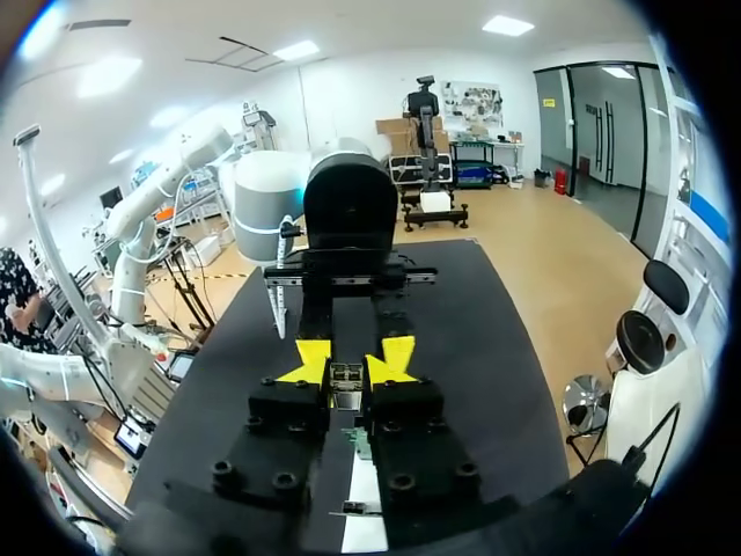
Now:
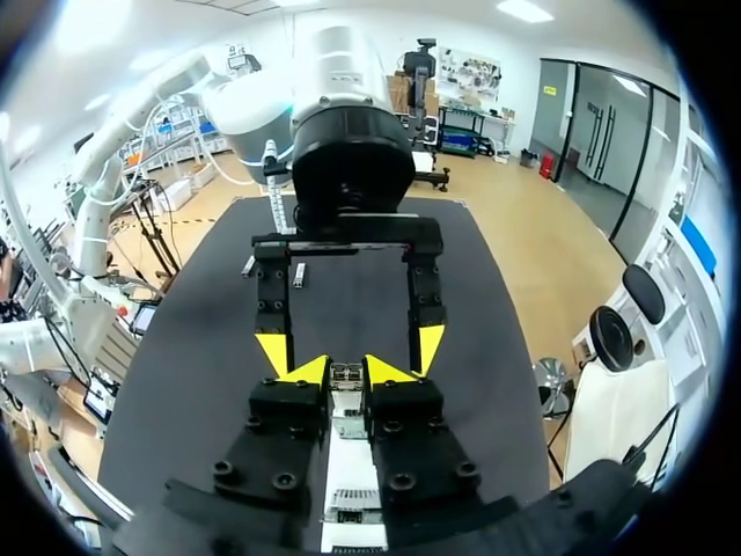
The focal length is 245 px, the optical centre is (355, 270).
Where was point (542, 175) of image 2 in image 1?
[557, 192]
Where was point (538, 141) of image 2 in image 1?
[549, 158]
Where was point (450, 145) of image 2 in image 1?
[466, 179]
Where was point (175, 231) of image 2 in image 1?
[207, 285]
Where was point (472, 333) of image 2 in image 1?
[485, 360]
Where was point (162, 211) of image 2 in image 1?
[193, 266]
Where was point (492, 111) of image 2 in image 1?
[500, 137]
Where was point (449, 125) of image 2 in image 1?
[462, 160]
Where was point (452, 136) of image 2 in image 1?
[466, 170]
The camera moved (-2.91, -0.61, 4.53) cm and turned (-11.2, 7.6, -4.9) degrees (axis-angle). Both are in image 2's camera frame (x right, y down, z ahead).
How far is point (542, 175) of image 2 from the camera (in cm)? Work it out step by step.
Same point in image 1: (557, 192)
Lens distortion: too large to triangulate
Depth ≈ 289.9 cm
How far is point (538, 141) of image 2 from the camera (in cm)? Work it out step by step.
Same point in image 1: (549, 158)
Lens distortion: too large to triangulate
Depth ≈ 299.2 cm
